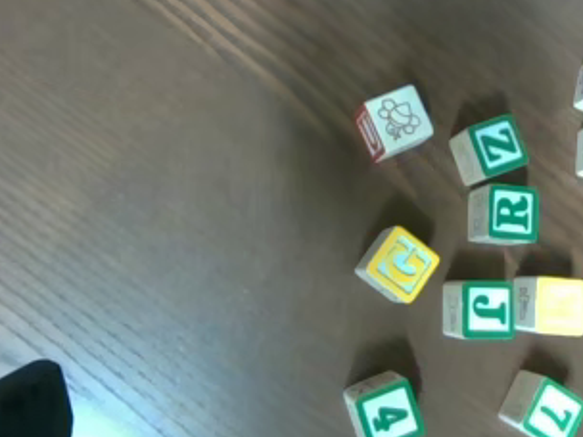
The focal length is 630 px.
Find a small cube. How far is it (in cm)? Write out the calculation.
Pixel: (380, 401)
Edge pixels: (354, 425), (415, 401)
Span in the image = sqrt((415 - 354)^2 + (425 - 401)^2) = 66 px
Real span: about 3.2 cm
Depth = focal length * real span / span in the image = 630 * 3.2 / 66 = 30.5 cm
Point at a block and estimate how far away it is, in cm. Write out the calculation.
Pixel: (397, 263)
Edge pixels: (373, 246), (425, 285)
Span in the image = sqrt((425 - 373)^2 + (285 - 246)^2) = 65 px
Real span: about 3.4 cm
Depth = focal length * real span / span in the image = 630 * 3.4 / 65 = 33.0 cm
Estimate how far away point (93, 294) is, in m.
0.316
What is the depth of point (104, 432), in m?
0.307
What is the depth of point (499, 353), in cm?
35.8
